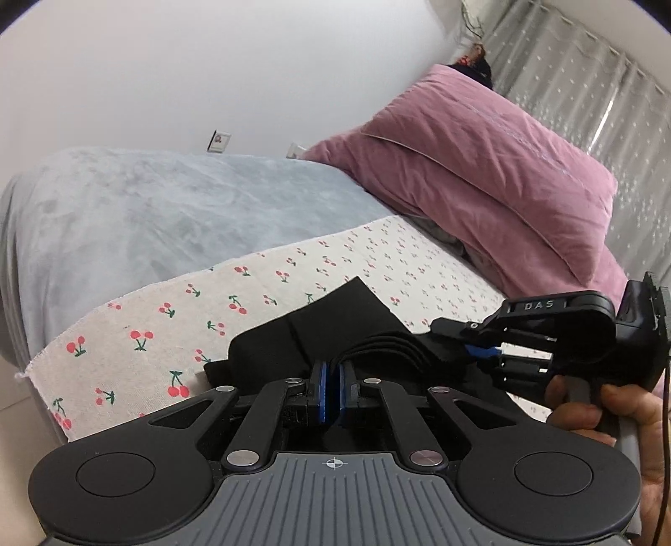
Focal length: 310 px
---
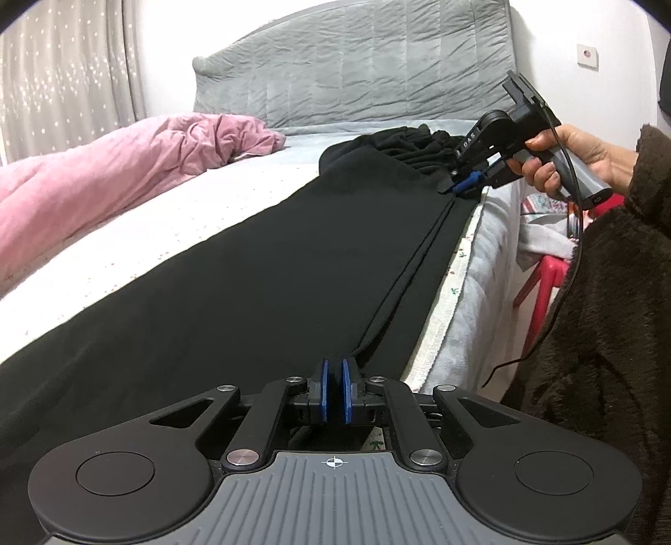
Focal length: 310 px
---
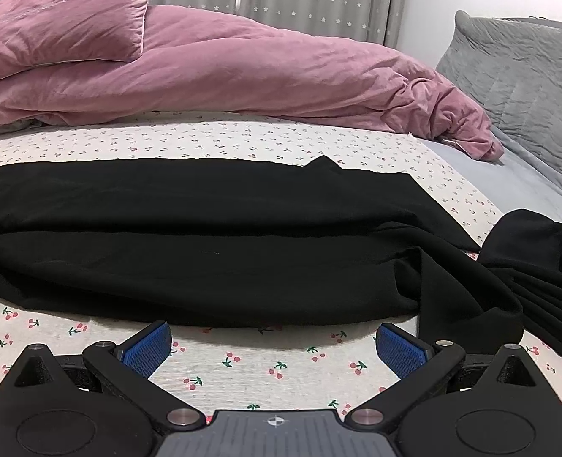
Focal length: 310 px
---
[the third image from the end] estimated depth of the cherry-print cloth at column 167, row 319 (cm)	18.2
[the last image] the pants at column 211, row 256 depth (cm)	27.9
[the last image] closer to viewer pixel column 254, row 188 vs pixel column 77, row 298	pixel column 77, row 298
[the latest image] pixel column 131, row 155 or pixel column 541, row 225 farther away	pixel column 131, row 155
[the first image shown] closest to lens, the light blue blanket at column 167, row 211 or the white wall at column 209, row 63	light blue blanket
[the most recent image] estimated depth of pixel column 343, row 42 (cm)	73.3
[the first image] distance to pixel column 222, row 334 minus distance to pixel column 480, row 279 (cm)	-42.0
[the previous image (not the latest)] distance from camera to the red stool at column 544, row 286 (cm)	49.0
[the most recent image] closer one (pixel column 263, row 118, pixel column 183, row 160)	pixel column 183, row 160
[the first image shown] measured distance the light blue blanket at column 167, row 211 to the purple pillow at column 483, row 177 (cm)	60.4
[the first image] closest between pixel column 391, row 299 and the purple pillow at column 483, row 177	pixel column 391, row 299
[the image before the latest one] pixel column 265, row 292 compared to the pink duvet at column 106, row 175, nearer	pixel column 265, row 292
